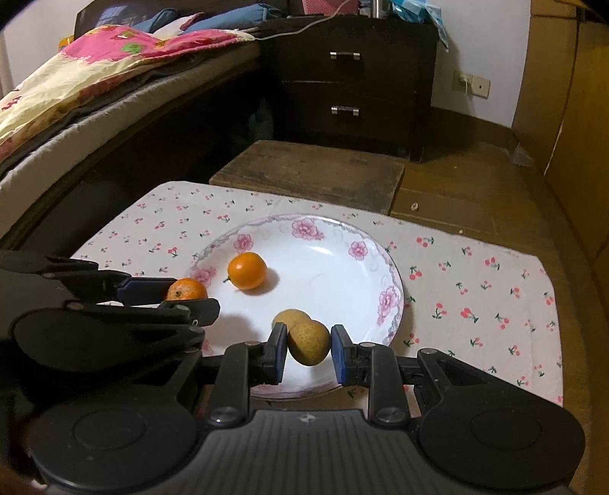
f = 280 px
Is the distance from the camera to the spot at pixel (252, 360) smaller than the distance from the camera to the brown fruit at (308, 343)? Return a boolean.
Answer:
True
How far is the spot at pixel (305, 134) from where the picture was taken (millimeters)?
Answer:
Maybe 953 millimeters.
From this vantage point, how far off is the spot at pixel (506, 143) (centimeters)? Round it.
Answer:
Approximately 100 centimeters.
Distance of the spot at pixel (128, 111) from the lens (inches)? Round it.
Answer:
It's roughly 15 inches from the lens.
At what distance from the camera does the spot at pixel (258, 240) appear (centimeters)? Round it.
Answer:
Estimated at 28 centimeters.
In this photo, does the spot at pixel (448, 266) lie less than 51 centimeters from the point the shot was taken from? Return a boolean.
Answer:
True
